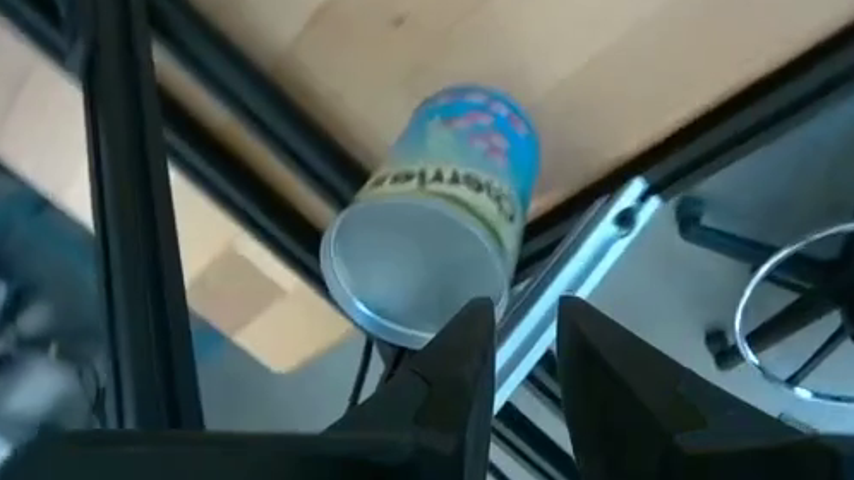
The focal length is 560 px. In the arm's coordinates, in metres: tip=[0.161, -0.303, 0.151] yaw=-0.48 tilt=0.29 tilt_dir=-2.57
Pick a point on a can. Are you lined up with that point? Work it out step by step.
Can: pixel (419, 252)
Spot straight below the gripper: (546, 57)
Error right in the picture: about -0.037 m
Error up in the picture: about -0.039 m
Picture right, in the arm's axes = (cos(yaw), sin(yaw)) = (cos(-0.48), sin(-0.48)) = (0.887, -0.462)
Picture up, in the arm's axes = (-sin(yaw), cos(yaw)) = (0.462, 0.887)
Move = error right * picture right + error up * picture up = -0.037 * (0.887, -0.462) + (-0.039) * (0.462, 0.887) = (-0.051, -0.017) m
New position = tip + move = (0.161, -0.303) + (-0.051, -0.017) = (0.110, -0.320) m
Length of the move = sqrt((-0.051)^2 + (-0.017)^2) = 0.054 m
Lined up (within 0.02 m)? 0.054 >= 0.02, so no
